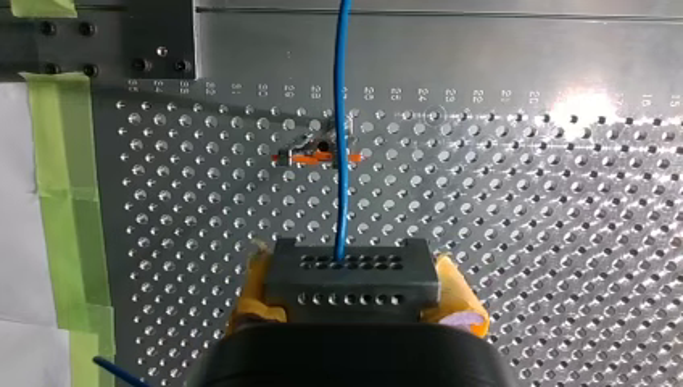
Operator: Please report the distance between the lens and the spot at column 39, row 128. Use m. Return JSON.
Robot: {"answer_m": 0.382}
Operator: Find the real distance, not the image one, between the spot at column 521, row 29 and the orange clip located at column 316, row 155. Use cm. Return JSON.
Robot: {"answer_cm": 21.3}
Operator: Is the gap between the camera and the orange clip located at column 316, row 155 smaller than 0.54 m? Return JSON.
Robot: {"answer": true}
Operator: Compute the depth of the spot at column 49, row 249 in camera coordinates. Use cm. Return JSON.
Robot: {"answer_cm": 40.7}
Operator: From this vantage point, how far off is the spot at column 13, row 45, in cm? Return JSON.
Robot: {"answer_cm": 37.0}
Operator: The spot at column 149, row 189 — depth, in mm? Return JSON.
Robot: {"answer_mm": 389}
